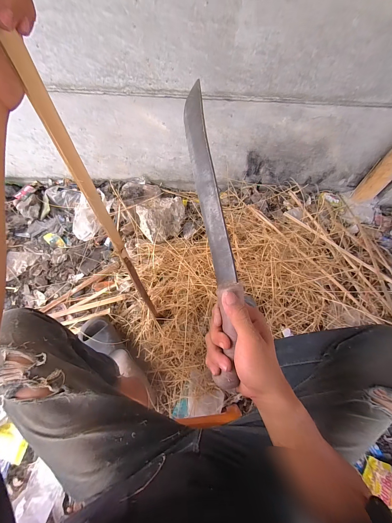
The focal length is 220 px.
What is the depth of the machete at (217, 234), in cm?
29.4
